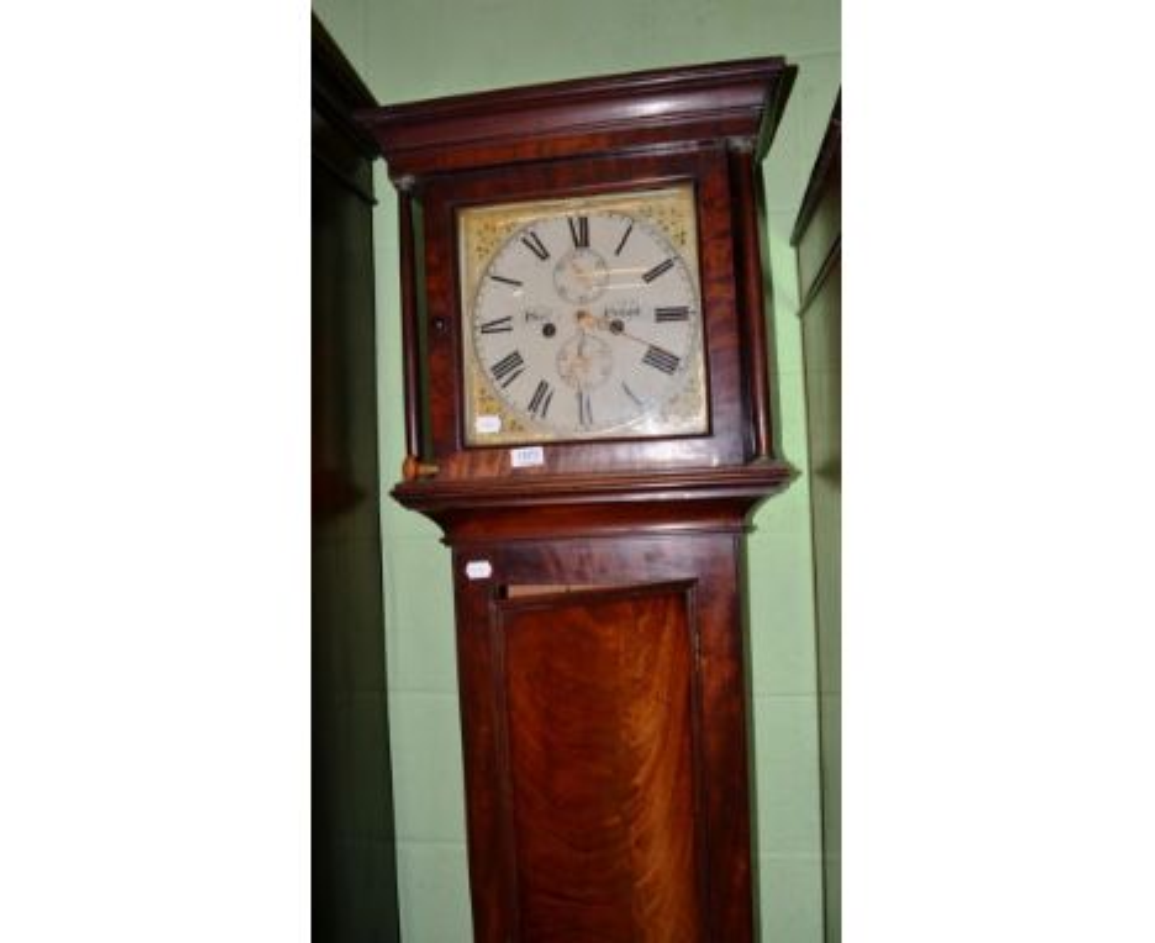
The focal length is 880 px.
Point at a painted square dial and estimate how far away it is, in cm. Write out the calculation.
Location: (583, 319)
Edge pixels: (509, 443), (665, 188)
Span in pixels = √((665 − 509)² + (443 − 188)²) = 299 px
Real span ≈ 38.9 cm
Depth = focal length × real span ÷ span in pixels = 880 × 38.9 ÷ 299 = 114.5 cm
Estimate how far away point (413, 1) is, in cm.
145.0
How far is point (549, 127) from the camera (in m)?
1.126
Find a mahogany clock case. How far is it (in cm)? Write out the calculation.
Location: (588, 164)
Edge pixels: (410, 401), (781, 60)
Span in pixels = √((781 − 410)² + (401 − 60)²) = 504 px
Real span ≈ 64.2 cm
Depth = focal length × real span ÷ span in pixels = 880 × 64.2 ÷ 504 = 112.1 cm
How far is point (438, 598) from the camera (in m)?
1.439
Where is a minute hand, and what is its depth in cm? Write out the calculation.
Location: (610, 327)
Edge pixels: (578, 314), (667, 351)
Span in pixels = √((667 − 578)² + (351 − 314)²) = 96 px
Real span ≈ 12.6 cm
Depth = focal length × real span ÷ span in pixels = 880 × 12.6 ÷ 96 = 115.5 cm
